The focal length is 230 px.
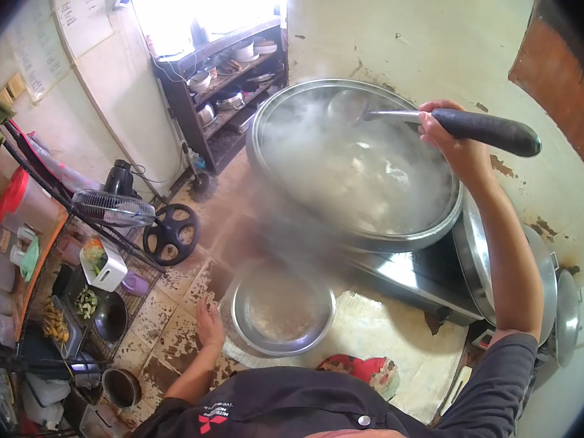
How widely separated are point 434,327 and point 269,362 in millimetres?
484

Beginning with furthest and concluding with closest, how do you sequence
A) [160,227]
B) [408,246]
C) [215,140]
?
[215,140], [160,227], [408,246]

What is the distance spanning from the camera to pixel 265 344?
47.7 centimetres

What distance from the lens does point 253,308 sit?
54.9cm

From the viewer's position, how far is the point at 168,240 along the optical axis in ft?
4.86

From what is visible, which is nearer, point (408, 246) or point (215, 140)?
point (408, 246)

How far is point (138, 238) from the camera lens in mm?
1539

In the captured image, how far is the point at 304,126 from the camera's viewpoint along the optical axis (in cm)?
49.9

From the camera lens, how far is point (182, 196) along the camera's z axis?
174.3cm

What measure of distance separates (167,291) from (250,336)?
1160mm

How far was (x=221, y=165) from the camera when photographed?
1783mm

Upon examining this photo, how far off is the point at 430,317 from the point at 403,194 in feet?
1.24

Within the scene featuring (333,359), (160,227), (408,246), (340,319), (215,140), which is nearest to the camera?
(408,246)

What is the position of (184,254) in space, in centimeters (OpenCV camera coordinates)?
(-77.4, 25.4, 147.4)

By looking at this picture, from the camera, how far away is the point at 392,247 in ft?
1.06

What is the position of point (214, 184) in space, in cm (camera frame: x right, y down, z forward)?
(-65.8, -29.6, 182.0)

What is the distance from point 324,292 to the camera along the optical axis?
0.57 metres

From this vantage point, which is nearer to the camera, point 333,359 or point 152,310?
point 333,359

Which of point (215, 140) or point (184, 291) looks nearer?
point (184, 291)

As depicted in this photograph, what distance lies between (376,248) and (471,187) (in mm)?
172

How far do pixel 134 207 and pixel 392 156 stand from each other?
1.25 metres

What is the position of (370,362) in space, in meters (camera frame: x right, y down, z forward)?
(0.210, 0.375, 0.478)

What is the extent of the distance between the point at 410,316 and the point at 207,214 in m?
1.64
